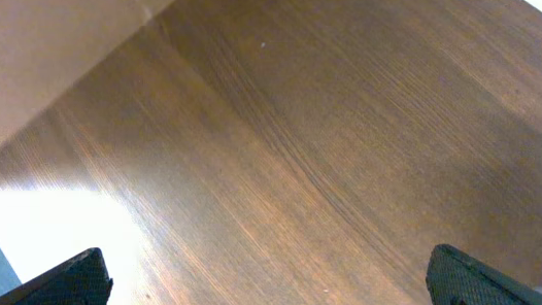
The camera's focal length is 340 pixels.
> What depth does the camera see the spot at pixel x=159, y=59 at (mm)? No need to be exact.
525 millimetres, roughly.
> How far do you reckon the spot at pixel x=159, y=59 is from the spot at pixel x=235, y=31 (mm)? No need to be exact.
About 128 millimetres apart.
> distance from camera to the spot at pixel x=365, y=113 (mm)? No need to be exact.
Approximately 471 millimetres.
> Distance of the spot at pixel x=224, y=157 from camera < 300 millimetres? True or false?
false
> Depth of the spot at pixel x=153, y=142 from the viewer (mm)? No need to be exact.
Depth: 494 millimetres.
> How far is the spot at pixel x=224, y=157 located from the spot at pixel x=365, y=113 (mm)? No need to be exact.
roughly 209 millimetres
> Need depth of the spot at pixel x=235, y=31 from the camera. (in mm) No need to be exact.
Around 523 millimetres.
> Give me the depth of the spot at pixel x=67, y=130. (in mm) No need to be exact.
513 millimetres from the camera.
